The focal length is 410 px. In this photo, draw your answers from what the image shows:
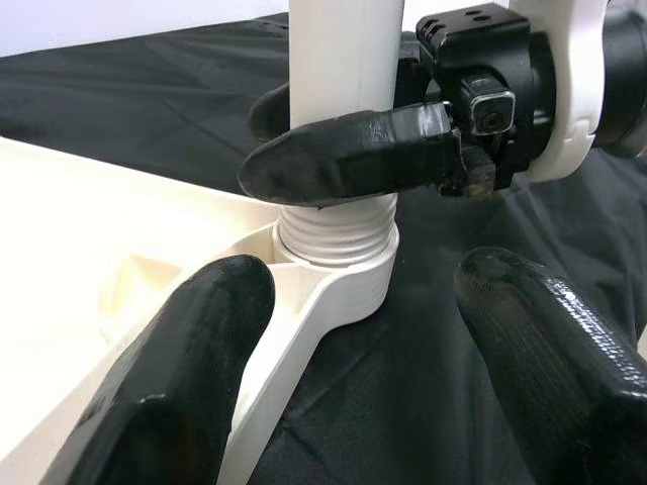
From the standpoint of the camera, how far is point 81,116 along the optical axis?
323 millimetres

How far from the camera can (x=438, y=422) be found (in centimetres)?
14.0

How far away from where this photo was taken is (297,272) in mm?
153

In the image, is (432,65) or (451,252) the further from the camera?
(451,252)

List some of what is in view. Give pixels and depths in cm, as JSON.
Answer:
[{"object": "threaded collar", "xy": [340, 237], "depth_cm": 15.0}]

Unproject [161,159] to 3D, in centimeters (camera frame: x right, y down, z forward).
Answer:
(-11.1, -5.5, 27.3)

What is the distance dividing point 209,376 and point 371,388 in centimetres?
10.1

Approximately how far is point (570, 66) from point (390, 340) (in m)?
0.113

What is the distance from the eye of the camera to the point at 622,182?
0.264 metres

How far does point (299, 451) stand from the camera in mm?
135

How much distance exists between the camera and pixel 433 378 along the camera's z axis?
0.504 feet

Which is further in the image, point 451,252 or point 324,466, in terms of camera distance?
point 451,252

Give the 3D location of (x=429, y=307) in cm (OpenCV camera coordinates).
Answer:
(4.5, 2.9, 18.2)

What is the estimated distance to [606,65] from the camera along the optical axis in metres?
0.118

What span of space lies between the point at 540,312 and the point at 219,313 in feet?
0.176

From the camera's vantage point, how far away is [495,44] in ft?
0.360

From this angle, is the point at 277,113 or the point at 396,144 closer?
the point at 396,144

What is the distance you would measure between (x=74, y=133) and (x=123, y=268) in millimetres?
177
